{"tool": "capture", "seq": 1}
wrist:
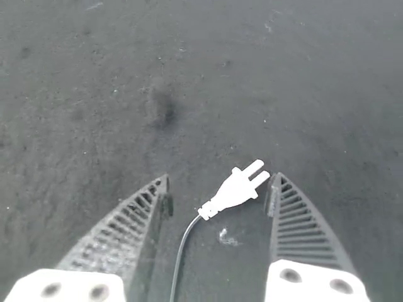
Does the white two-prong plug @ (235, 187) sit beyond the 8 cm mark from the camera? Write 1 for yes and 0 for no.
1

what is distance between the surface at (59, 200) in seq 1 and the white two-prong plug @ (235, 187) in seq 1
roughly 12.3 cm

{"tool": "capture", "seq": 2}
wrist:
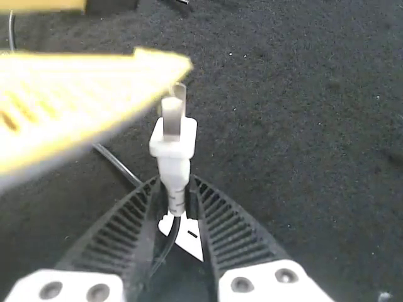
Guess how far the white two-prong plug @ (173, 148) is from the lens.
roughly 10.2 cm

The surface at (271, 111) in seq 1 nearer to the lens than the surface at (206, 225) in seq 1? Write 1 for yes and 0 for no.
0

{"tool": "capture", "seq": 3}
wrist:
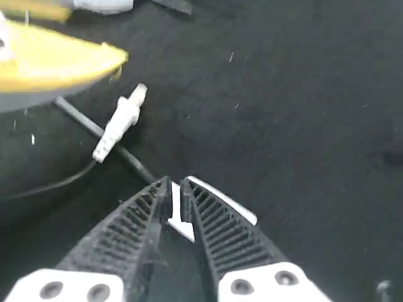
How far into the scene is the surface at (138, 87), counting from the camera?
roughly 19.9 cm

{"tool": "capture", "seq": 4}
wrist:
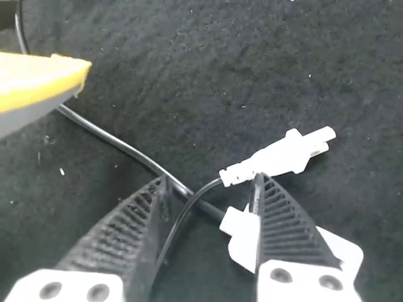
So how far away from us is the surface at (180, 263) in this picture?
roughly 13.9 cm

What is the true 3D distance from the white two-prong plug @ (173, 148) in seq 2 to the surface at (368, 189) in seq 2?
roughly 16.1 cm

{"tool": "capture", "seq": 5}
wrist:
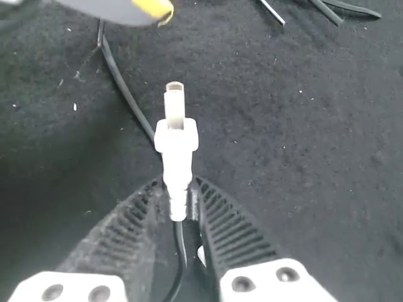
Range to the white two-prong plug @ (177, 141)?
roughly 10.6 cm

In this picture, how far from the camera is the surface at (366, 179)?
roughly 22.0 cm

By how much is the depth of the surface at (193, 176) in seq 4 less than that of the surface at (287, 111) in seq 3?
6.6 cm

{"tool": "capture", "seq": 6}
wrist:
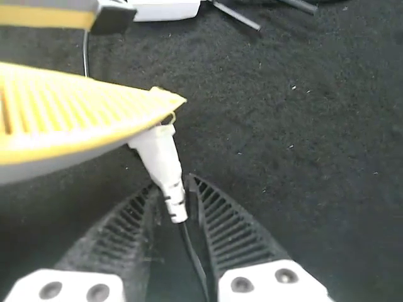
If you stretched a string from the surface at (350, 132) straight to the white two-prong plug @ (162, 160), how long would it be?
roughly 15.6 cm

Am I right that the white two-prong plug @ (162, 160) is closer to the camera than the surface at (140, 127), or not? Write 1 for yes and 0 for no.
0

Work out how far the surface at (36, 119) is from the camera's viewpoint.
roughly 6.2 cm

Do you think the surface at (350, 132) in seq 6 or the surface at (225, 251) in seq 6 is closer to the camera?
the surface at (225, 251) in seq 6

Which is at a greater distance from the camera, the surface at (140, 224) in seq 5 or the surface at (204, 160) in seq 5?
the surface at (204, 160) in seq 5

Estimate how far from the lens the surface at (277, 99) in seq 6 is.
roughly 20.3 cm

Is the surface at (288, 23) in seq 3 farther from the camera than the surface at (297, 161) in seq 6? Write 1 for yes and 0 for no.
1

